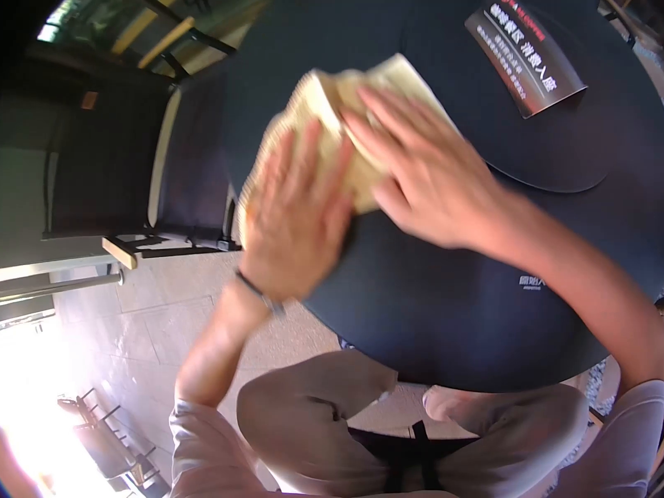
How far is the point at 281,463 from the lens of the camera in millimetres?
247

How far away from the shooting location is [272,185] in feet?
0.792

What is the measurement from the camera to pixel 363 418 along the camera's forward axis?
0.709 m

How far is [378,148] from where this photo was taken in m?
0.211

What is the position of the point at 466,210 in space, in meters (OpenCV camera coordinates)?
(0.099, -0.030, 0.170)

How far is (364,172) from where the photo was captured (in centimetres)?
23.4

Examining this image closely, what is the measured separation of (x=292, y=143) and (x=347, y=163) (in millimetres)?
63

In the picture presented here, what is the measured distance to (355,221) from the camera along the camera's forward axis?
243mm

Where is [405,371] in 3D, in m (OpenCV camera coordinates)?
(0.080, 0.136, 0.251)

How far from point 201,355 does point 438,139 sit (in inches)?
12.31

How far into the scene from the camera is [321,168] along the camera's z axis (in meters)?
0.234

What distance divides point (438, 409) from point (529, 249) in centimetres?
57.9

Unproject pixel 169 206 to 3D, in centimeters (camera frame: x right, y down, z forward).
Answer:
(-43.3, -11.3, 56.9)

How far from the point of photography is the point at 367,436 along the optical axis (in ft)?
1.777

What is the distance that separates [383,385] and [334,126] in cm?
58.0

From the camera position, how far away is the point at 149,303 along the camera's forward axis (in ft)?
3.268
